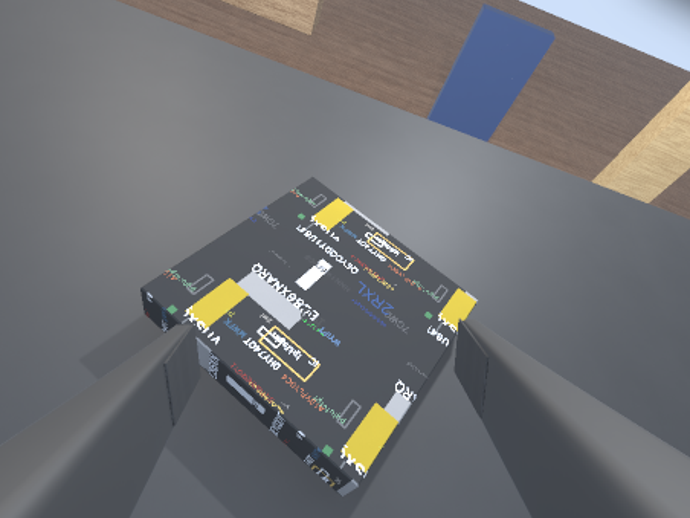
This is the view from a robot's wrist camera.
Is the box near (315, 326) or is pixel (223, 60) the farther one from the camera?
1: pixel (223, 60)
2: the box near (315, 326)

1

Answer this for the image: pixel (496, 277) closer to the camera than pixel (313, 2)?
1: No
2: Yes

2

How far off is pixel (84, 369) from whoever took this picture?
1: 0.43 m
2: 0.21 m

2

